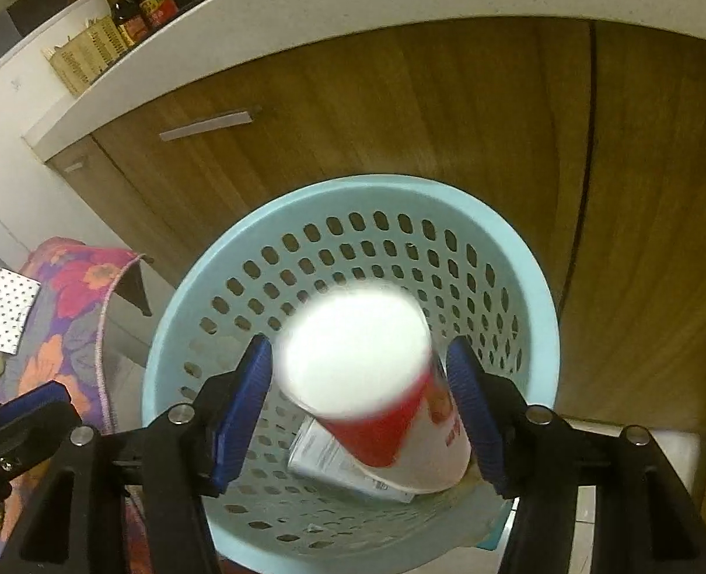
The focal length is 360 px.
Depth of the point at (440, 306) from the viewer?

~333mm

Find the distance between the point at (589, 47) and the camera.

~115mm

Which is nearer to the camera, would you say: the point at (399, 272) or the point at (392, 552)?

the point at (392, 552)

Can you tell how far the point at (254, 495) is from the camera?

~223mm

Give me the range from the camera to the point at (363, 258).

~322mm

